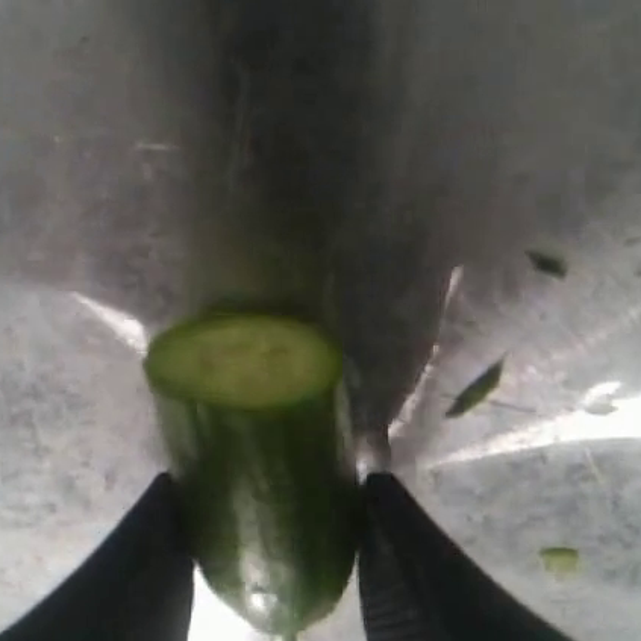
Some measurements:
[request] What's the sideways correction so the jaws line up with the vegetable @ (x=247, y=440)? Measure in m.
[reply] left: 0.004
[request] Which one, up or down in the camera frame, makes the tool point straight at the vegetable @ (x=247, y=440)?
[reply] up
